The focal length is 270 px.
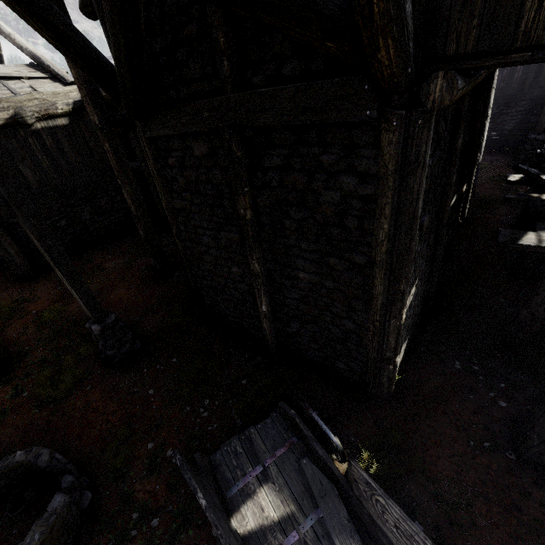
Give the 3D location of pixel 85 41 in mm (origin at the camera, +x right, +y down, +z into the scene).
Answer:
(-2883, -3566, 4203)

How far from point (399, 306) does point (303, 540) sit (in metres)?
3.26

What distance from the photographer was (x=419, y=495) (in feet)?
13.8

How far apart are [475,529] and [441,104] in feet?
17.9

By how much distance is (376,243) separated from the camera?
362 centimetres

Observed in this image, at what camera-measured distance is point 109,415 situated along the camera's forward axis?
19.1 ft

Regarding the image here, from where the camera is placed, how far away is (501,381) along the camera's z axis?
529 centimetres

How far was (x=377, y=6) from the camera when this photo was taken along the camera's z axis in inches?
80.5

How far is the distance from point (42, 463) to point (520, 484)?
7.66 metres

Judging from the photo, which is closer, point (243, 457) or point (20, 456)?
point (243, 457)

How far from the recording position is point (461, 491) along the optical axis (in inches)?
163

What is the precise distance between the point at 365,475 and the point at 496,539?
2254mm

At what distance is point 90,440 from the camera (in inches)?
214

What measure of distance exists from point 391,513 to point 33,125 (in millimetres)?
14342

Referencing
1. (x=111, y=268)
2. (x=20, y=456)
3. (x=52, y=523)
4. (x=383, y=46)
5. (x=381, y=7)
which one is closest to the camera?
(x=381, y=7)

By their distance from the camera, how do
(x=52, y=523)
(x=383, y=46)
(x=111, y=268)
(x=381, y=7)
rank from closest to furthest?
(x=381, y=7) → (x=383, y=46) → (x=52, y=523) → (x=111, y=268)

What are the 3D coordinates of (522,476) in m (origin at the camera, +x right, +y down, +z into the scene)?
(3.84, 3.13, 4.18)

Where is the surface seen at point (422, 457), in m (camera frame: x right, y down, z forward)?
(2.52, 3.11, 4.57)

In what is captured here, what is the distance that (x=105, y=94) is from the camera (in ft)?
33.0

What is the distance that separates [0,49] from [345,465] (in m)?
20.3

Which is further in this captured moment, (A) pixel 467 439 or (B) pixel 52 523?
(A) pixel 467 439

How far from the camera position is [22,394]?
6.36 m
